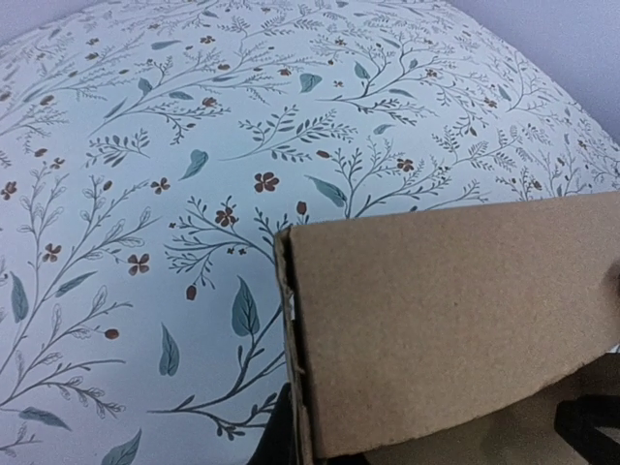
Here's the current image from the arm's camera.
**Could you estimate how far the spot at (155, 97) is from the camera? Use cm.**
It's roughly 23.8 cm from the lens.

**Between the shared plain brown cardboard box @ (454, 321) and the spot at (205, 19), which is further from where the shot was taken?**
Probably the spot at (205, 19).

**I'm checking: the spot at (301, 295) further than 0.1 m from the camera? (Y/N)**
N

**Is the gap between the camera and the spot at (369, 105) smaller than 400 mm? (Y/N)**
Y

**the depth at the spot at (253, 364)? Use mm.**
Roughly 152 mm.

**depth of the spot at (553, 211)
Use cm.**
I'd estimate 8.4 cm.

